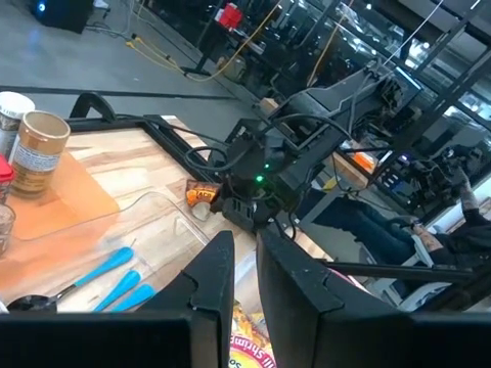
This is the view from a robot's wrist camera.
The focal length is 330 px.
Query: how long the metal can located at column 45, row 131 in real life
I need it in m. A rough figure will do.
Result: 0.12
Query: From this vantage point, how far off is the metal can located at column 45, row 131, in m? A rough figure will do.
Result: 0.43
